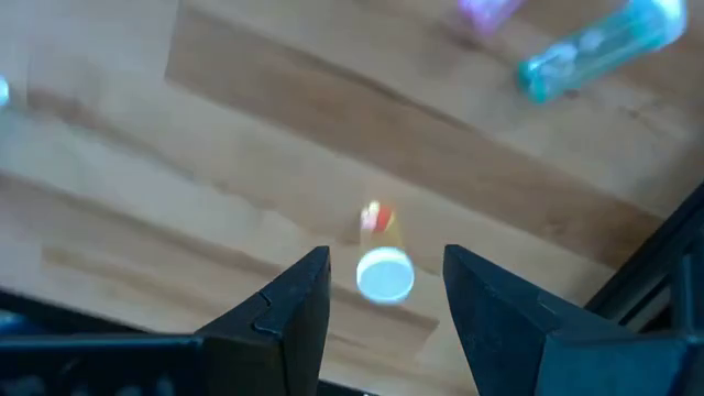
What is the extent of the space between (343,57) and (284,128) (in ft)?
0.160

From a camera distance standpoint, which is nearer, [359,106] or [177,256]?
[359,106]

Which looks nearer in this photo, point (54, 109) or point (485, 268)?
point (485, 268)

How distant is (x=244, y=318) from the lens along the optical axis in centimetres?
6.3

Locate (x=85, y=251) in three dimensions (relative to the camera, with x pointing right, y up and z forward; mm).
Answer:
(-176, -34, 226)

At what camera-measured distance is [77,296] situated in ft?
0.792

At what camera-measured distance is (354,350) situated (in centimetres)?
27.4

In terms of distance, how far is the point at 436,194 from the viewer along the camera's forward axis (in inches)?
8.52

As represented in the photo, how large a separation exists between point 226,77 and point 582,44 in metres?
0.180

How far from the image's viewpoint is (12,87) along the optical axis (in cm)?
18.1

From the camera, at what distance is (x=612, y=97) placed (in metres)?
0.194

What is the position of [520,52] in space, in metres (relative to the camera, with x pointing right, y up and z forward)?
(0.083, 0.075, 0.182)

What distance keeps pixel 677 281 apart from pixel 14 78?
0.405m

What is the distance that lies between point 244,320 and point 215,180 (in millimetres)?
162

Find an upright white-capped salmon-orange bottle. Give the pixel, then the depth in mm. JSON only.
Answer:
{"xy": [383, 259], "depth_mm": 155}

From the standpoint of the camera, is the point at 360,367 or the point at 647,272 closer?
the point at 647,272

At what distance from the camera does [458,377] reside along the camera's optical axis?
0.293 metres

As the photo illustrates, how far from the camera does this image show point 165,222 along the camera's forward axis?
0.717ft
